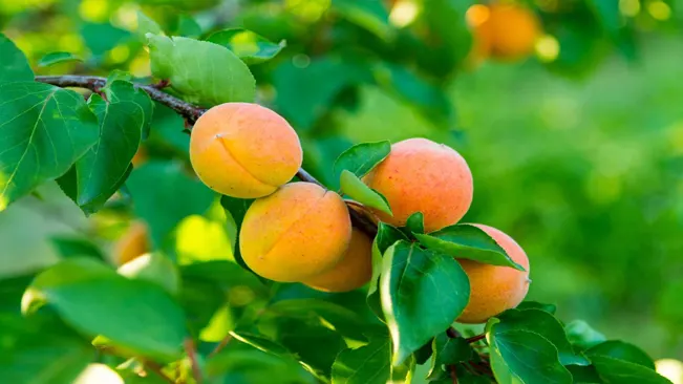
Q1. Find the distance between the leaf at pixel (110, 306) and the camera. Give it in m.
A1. Looks like 0.431 m.

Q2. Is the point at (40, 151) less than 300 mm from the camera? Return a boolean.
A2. False

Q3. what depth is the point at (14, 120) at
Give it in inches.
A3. 21.0 in, roughly.

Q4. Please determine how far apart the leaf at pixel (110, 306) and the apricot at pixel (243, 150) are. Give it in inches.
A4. That's roughly 4.8 in.

